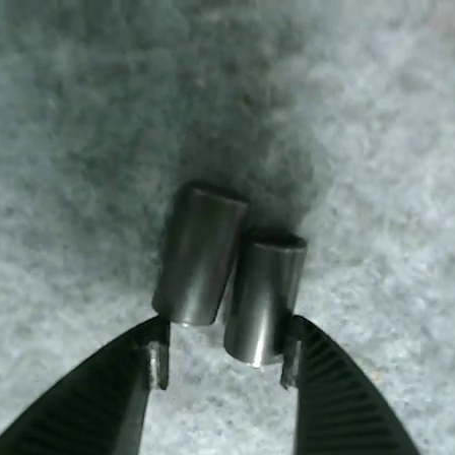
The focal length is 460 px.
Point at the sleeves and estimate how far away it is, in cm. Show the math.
Location: (199, 266)
Opposite edges: (183, 323), (215, 186)
Span in the image = sqrt((215 - 183)^2 + (323 - 186)^2) = 141 px
Real span: about 3.4 cm
Depth = focal length * real span / span in the image = 460 * 3.4 / 141 = 11.1 cm
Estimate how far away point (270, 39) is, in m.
0.115
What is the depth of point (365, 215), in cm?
13.2
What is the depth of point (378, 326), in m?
0.142
